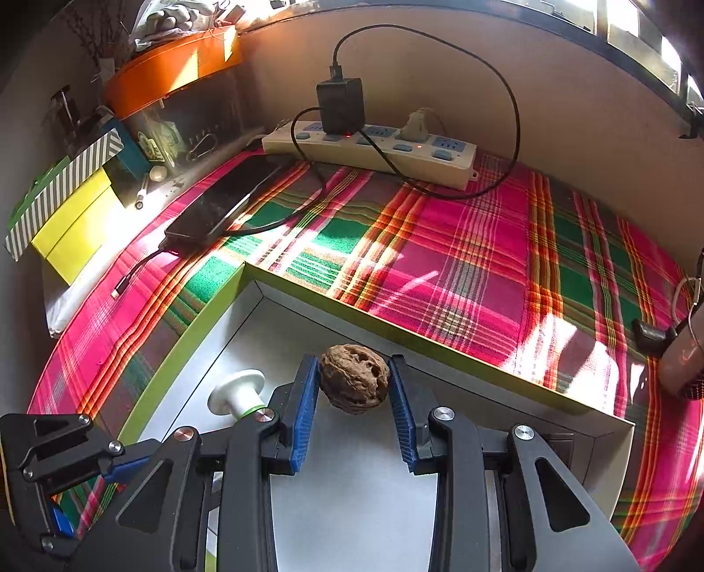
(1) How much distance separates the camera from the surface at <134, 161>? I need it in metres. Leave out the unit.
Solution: 0.330
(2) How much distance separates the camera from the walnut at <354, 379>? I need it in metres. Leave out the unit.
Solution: 0.101
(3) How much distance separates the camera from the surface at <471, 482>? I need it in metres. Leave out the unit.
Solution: 0.049
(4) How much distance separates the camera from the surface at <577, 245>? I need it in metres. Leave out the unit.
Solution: 0.188
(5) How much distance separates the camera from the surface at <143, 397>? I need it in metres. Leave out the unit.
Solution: 0.104
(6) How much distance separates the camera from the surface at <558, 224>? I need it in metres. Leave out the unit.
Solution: 0.205
